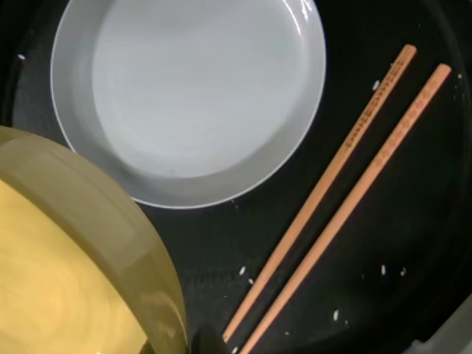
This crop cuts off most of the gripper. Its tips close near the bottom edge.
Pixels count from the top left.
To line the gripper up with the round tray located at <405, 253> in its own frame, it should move 0.146 m right and 0.081 m down.
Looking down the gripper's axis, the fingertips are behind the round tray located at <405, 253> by 0.158 m.
